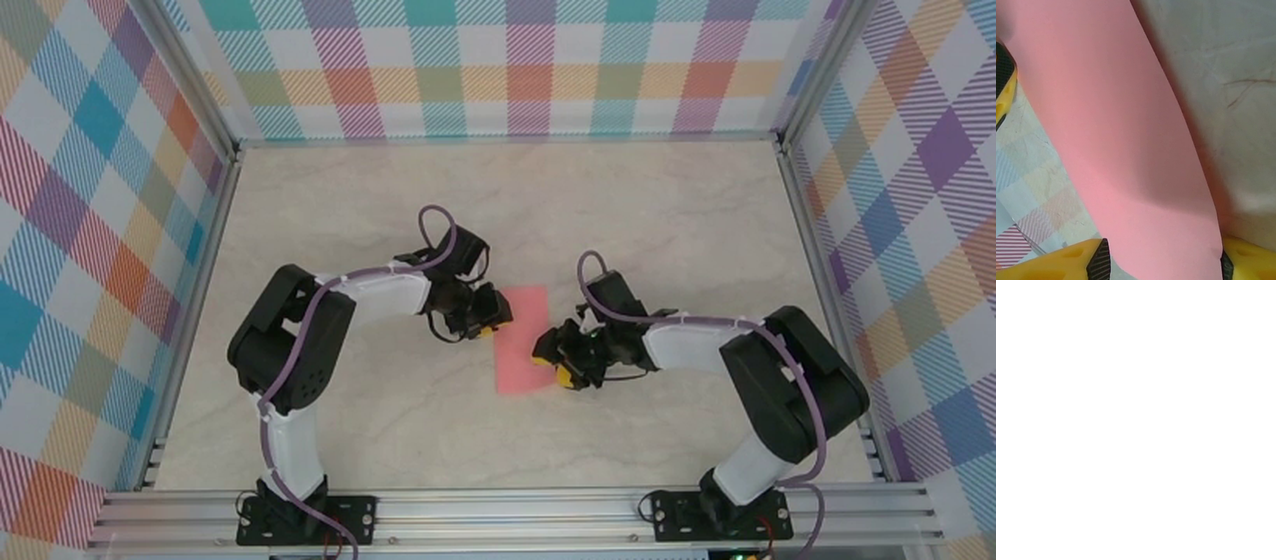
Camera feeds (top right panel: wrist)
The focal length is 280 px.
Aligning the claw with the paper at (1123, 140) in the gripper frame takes 0.5in left and 1.3in up.
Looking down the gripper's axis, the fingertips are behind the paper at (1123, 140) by 0.8in.
